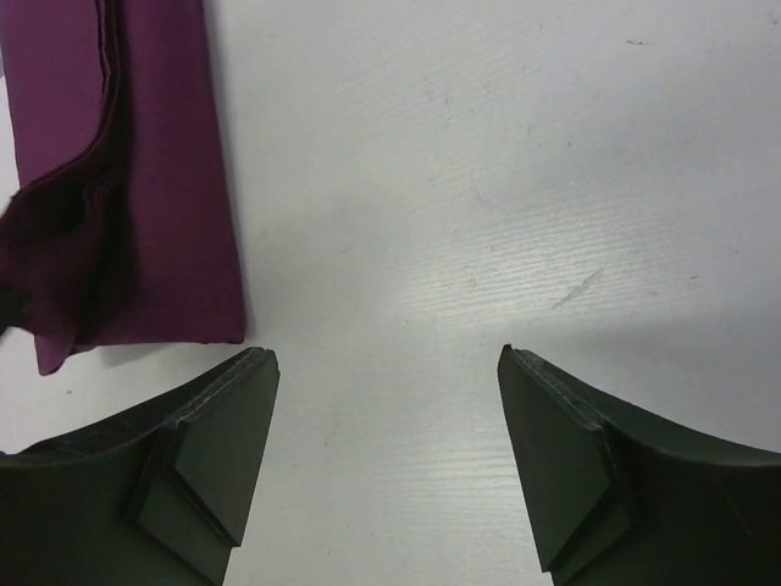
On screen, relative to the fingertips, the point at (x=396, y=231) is higher.
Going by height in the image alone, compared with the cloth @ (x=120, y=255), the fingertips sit lower.
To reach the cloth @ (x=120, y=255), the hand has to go left.
